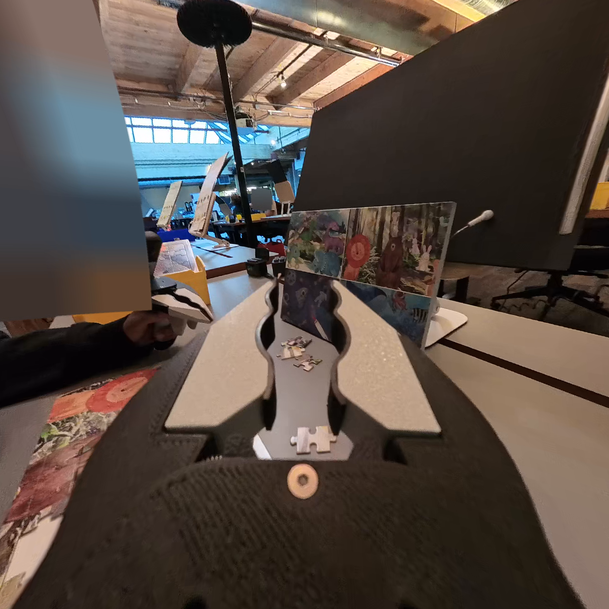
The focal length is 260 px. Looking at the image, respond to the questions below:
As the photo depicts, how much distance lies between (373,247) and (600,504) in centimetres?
31.5

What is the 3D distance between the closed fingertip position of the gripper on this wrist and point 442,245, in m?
0.220

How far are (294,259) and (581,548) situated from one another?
467 millimetres

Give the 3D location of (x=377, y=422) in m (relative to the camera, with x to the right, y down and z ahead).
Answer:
(0.018, 0.030, 0.064)

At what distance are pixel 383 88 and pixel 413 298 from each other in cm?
34.3

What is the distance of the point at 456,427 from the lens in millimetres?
63

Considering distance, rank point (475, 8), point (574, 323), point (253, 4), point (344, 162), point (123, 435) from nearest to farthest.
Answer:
point (123, 435)
point (344, 162)
point (574, 323)
point (253, 4)
point (475, 8)

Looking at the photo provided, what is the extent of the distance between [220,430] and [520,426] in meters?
0.319

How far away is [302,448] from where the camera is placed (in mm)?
257

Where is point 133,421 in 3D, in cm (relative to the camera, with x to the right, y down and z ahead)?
(-4.3, 2.9, 6.4)

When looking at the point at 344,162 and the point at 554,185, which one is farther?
the point at 344,162

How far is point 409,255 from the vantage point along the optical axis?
327 millimetres

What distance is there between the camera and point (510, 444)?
24.0 cm

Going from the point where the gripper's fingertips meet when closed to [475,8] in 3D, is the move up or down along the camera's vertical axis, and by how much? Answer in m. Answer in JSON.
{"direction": "up", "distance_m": 3.195}

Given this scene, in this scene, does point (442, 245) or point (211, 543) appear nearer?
point (211, 543)

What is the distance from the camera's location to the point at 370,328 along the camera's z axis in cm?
9.6

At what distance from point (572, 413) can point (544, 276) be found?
308.5 cm

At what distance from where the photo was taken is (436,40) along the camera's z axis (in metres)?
3.299

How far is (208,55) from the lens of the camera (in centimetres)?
417.2

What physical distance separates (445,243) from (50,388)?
59.5 cm

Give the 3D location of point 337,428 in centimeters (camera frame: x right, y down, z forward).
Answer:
(1.0, 3.8, 7.9)

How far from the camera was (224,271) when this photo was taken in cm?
99.0

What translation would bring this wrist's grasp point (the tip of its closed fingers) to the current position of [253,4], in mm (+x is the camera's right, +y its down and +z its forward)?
(-431, -2526, 2009)

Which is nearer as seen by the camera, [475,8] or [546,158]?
[546,158]

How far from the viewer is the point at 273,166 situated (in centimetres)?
283.8

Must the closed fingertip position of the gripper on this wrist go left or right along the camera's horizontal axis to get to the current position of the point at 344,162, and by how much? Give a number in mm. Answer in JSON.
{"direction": "right", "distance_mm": 73}

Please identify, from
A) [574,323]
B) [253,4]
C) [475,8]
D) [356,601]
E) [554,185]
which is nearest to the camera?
[356,601]
